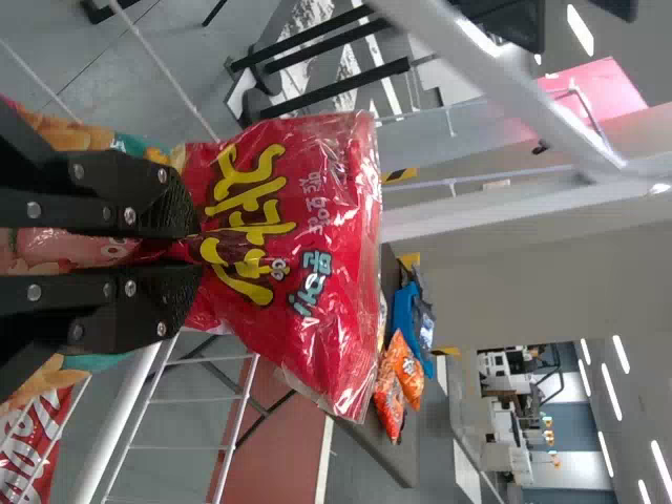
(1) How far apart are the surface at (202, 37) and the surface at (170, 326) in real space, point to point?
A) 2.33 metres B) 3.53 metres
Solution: A)
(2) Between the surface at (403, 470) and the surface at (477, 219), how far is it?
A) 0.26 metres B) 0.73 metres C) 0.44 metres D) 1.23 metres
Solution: D)
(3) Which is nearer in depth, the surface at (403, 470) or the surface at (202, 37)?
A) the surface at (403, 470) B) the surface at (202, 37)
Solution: A)
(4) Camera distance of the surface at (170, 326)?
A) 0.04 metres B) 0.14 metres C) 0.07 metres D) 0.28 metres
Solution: B)
